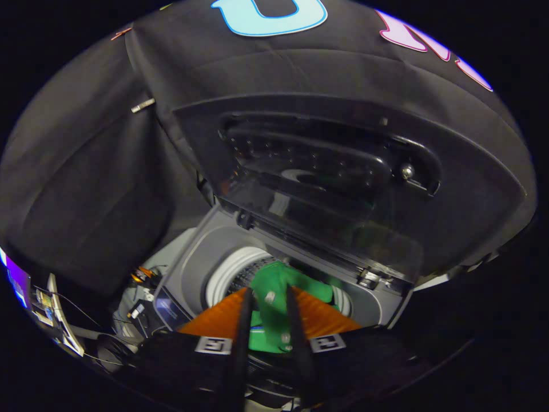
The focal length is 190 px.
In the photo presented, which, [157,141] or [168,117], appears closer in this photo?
[168,117]

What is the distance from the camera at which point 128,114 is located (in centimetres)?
52.5

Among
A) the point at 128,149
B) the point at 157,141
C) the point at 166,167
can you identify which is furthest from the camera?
the point at 166,167

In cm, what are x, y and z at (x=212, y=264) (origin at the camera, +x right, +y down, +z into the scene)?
(-12.3, 13.2, 34.3)

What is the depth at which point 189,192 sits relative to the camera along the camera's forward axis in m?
1.052

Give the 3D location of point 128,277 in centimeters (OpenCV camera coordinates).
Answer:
(-99.4, 55.1, 89.7)

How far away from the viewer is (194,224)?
48.71 inches

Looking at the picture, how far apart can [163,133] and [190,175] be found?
13.25 inches

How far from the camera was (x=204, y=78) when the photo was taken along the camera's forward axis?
1.487 ft

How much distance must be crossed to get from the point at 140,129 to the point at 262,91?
0.597 metres

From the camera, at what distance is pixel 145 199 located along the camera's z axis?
0.839 metres

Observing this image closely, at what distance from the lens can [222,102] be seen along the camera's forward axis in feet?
0.444

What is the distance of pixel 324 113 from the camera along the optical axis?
10.2 centimetres

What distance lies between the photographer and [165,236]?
3.562ft

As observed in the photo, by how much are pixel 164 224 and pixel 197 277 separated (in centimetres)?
90.4

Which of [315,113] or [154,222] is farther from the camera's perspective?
[154,222]

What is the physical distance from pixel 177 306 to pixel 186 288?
0.046 m
